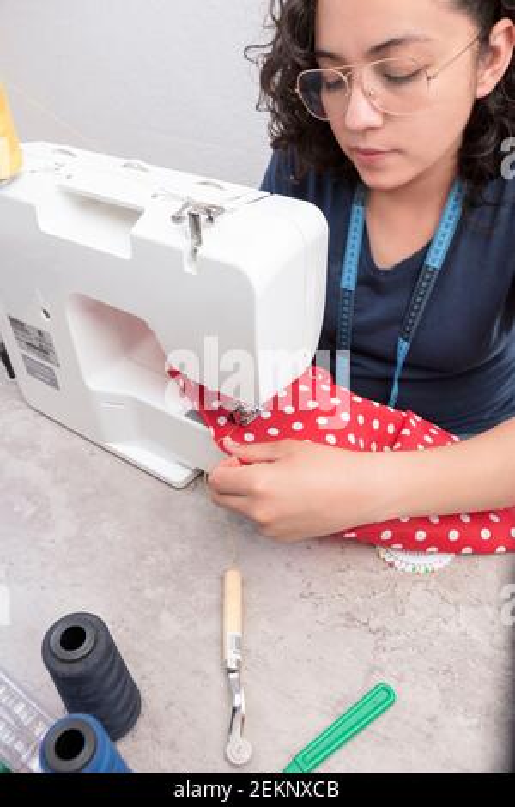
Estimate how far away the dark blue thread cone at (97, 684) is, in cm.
50.0
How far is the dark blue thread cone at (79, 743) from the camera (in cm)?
42.9
